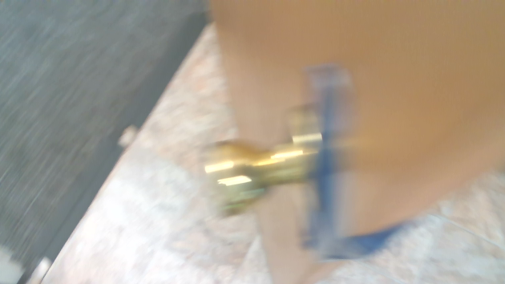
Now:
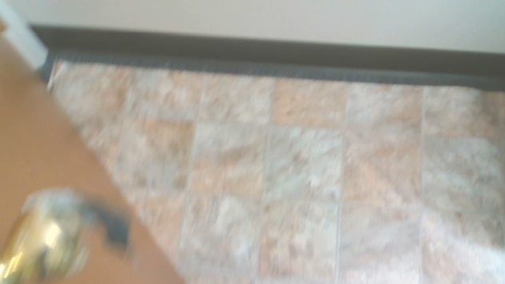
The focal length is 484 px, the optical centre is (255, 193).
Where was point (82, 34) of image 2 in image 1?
out of view
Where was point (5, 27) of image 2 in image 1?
out of view
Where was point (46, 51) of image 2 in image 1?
out of view
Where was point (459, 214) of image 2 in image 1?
out of view
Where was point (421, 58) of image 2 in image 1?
out of view
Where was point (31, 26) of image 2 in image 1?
out of view
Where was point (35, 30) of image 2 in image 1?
out of view
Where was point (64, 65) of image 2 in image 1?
out of view
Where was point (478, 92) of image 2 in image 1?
out of view
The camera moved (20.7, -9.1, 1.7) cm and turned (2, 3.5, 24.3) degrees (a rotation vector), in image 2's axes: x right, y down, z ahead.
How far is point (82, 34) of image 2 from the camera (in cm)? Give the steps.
Same point in image 1: out of view, so can't triangulate
Depth ≈ 134.5 cm
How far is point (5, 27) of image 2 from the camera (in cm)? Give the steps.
Same point in image 1: out of view, so can't triangulate
Depth ≈ 122.7 cm
